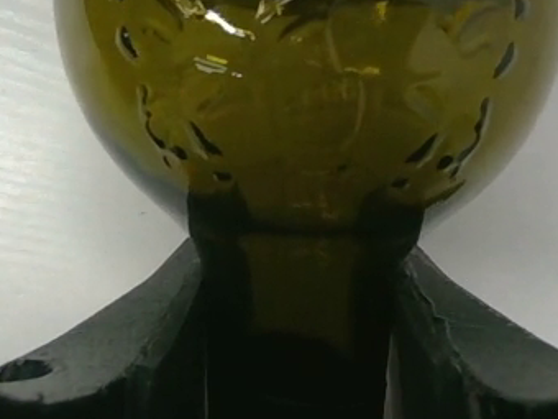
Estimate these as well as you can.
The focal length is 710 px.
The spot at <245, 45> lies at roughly 10 centimetres from the camera.
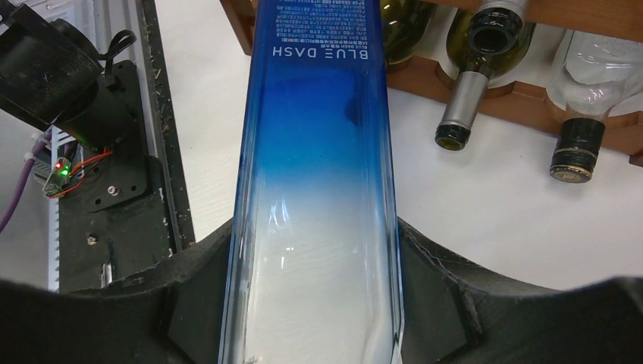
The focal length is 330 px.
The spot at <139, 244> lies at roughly 32 centimetres from the camera.
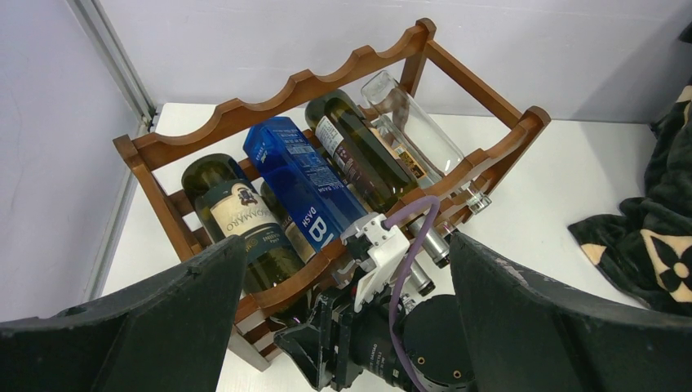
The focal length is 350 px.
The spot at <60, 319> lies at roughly 7 centimetres from the camera.
